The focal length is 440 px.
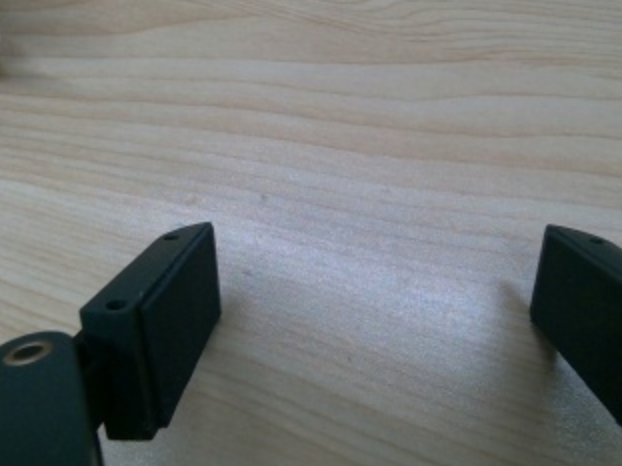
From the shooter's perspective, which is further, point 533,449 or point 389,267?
point 389,267

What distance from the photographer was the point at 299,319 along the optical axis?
10.1 centimetres

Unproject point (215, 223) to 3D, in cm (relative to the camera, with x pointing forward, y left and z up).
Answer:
(11.5, 2.5, 0.3)

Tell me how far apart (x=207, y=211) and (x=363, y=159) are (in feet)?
0.147

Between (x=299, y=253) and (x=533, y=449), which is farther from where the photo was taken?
(x=299, y=253)

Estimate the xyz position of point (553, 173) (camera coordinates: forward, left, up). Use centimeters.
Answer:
(11.5, -6.7, 1.7)

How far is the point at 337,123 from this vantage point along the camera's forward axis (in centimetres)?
12.8

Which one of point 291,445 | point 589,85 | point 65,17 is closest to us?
point 291,445

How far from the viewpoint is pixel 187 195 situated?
4.70 inches

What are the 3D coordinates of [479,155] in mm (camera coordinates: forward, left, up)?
(120, -47, 22)

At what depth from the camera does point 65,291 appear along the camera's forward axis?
4.27 inches

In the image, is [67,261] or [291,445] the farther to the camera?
[67,261]

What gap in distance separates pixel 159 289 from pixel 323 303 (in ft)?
0.147

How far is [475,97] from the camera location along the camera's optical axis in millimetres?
130

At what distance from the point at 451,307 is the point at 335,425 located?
0.037m

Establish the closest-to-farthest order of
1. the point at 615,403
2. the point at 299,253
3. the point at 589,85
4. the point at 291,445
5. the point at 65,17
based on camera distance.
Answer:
the point at 615,403
the point at 291,445
the point at 299,253
the point at 589,85
the point at 65,17

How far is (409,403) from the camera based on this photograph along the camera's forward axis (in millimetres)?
90

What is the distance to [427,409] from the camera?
89mm

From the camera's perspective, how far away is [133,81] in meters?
0.142

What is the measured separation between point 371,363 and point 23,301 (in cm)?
8.4

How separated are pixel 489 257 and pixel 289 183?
0.182 ft

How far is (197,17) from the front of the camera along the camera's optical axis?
155 millimetres

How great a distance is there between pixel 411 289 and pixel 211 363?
0.048m
